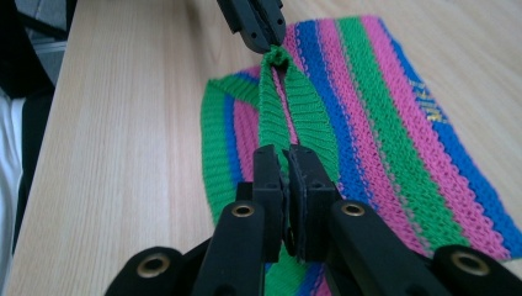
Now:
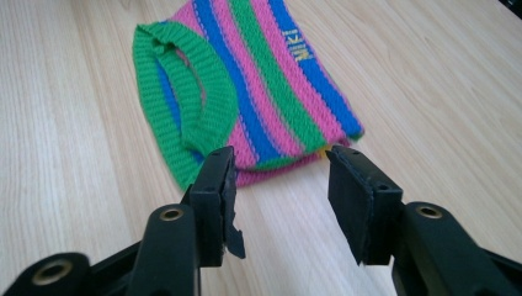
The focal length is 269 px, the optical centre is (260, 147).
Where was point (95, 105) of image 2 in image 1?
[165, 180]
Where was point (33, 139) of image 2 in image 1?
[99, 217]
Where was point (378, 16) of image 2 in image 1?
out of view
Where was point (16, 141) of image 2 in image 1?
[84, 216]
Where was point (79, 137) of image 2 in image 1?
[142, 220]
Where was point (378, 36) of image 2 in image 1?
out of view
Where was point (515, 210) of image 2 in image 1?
out of view
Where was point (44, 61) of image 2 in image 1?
[128, 121]
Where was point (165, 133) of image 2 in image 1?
hidden
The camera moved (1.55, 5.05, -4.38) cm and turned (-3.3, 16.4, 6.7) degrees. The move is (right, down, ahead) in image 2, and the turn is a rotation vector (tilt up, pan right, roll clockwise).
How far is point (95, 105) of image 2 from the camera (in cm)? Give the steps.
Match in image 1: (165, 180)
Lens distortion: small
Corrected for the turn = (165, 180) rotated by (3.3, -16.4, -6.7) degrees = (72, 186)
Shift in y = 186 - 105 = 81 px
Pixels from centre = 186 - 147 = 39 px
Depth = (focal length * move down - pixels from centre * move ahead) / shift = (269 * 5.05 - 39 * (-4.38)) / 81 = (1358.45 - (-170.82)) / 81 = 1529.27 / 81 = 18.9 cm
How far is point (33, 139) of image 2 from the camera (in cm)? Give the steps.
Match in image 1: (99, 217)
Lens distortion: small
Corrected for the turn = (99, 217) rotated by (3.3, -16.4, -6.7) degrees = (-15, 244)
Shift in y = 244 - 139 = 105 px
Pixels from centre = 244 - 147 = 97 px
Depth = (focal length * move down - pixels from centre * move ahead) / shift = (269 * 5.05 - 97 * (-4.38)) / 105 = (1358.45 - (-424.86)) / 105 = 1783.31 / 105 = 17.0 cm
